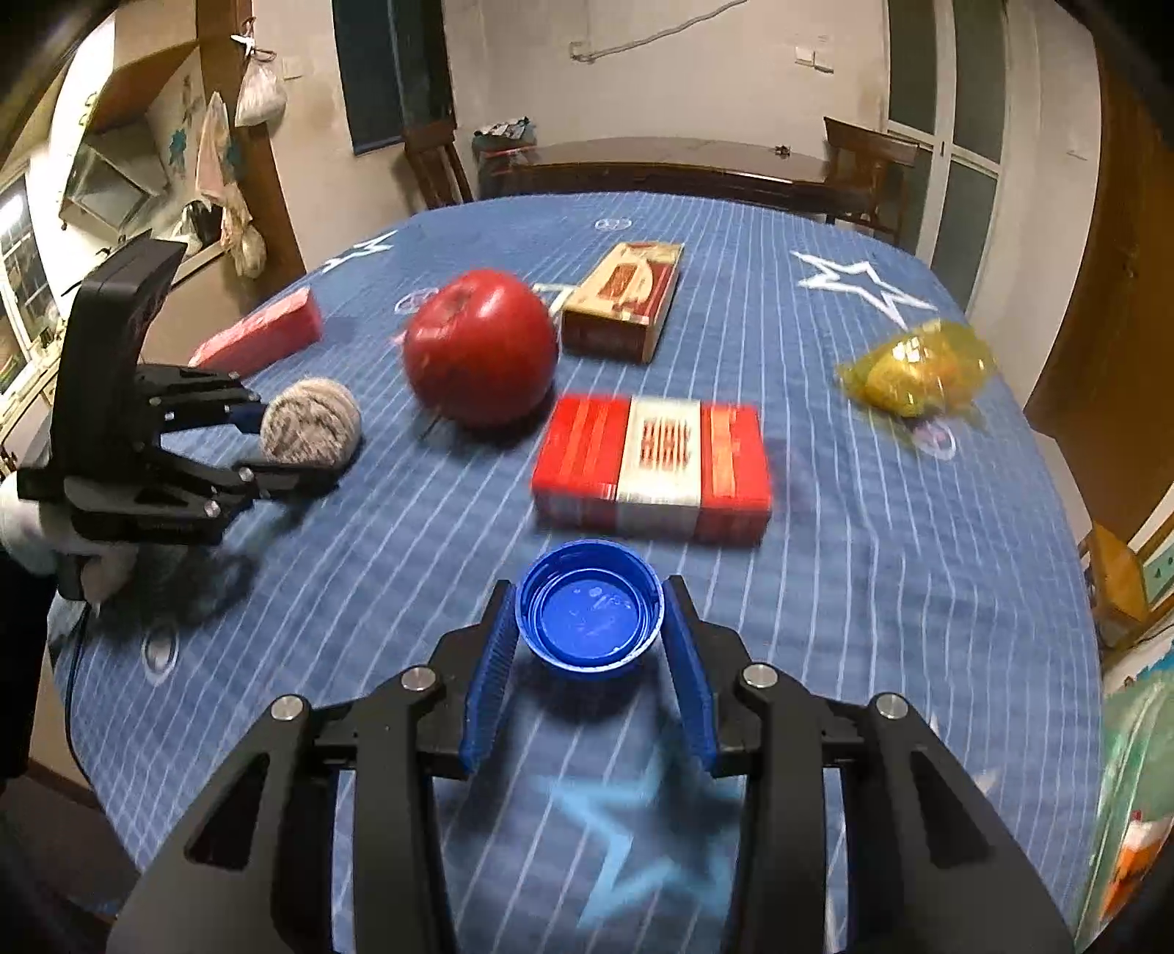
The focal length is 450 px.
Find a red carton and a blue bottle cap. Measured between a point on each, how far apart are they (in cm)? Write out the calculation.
Red carton: pixel (621, 465), depth ≈ 16.7 cm
Blue bottle cap: pixel (588, 610), depth ≈ 12.1 cm
Offset across the image ≈ 4.3 cm
Depth offset = 16.7 − 12.1 = 4.6 cm
Distance = √(offset across the image² + depth offset²) = √(4.3² + 4.6²) = 6.3 cm
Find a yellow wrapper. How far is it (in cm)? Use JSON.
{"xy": [931, 369], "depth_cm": 18.6}
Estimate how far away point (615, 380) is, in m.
0.24
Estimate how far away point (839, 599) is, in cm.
14.2
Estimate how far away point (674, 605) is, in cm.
10.5
